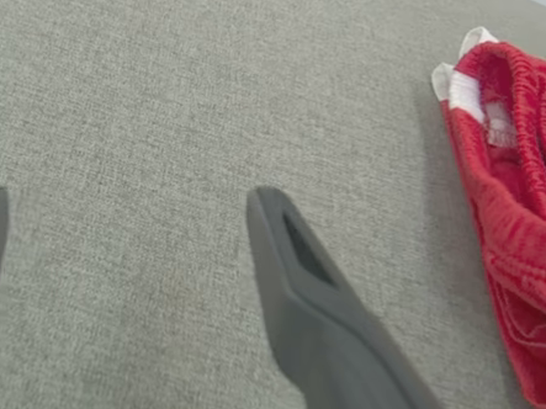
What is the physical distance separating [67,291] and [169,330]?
0.03m

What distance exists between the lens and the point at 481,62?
24.1cm

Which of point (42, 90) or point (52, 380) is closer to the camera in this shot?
point (52, 380)

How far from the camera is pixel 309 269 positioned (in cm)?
9.2

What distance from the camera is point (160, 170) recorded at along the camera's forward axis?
0.592 ft

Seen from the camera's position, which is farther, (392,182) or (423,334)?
(392,182)

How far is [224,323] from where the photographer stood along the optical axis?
164 millimetres

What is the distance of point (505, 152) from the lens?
0.23 meters

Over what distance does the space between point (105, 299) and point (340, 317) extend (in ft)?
0.29

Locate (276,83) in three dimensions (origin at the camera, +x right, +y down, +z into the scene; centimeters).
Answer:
(0.0, -4.5, 22.7)

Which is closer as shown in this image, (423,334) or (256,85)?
(423,334)

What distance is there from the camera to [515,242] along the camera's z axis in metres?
0.20

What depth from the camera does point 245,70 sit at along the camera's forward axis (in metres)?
0.22

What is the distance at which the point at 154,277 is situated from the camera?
0.16 m

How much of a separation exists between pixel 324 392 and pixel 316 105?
161 mm

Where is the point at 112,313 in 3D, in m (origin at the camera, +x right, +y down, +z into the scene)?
(-0.041, 0.028, 0.151)

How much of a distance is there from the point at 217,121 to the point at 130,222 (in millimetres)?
53

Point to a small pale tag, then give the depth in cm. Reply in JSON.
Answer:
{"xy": [498, 122], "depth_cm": 23.5}
